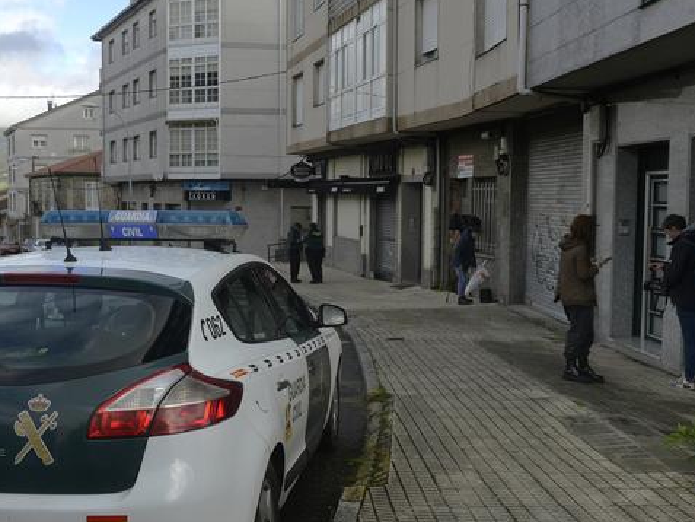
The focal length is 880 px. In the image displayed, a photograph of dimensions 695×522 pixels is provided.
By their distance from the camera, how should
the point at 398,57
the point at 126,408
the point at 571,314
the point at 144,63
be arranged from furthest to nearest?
the point at 144,63, the point at 398,57, the point at 571,314, the point at 126,408

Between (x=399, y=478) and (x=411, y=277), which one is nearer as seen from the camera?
(x=399, y=478)

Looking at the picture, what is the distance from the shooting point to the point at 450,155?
19599 mm

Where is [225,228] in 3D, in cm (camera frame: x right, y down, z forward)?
(-161, -43, 1142)

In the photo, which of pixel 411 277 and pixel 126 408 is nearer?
pixel 126 408

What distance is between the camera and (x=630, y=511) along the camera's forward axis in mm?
5168

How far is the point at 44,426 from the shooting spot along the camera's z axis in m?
3.24

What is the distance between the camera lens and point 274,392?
4169 millimetres

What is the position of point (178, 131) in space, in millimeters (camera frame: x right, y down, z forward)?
(-8499, -6485, 43581)

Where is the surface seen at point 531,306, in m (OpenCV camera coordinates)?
(3.30, 0.83, 15.96)

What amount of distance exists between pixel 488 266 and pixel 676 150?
7815 millimetres

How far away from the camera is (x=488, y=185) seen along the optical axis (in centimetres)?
1780

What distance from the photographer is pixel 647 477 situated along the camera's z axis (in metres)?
5.83

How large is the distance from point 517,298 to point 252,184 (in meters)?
28.1

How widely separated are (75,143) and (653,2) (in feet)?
242

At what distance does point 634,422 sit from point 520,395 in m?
1.29

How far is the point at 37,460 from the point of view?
322 cm

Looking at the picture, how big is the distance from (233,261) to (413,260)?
58.1 feet

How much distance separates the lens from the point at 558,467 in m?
6.08

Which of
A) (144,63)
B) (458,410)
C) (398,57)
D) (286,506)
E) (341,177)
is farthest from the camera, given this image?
(144,63)

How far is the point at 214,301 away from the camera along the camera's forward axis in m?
3.98

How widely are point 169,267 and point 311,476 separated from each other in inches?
98.5

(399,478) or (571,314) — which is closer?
(399,478)
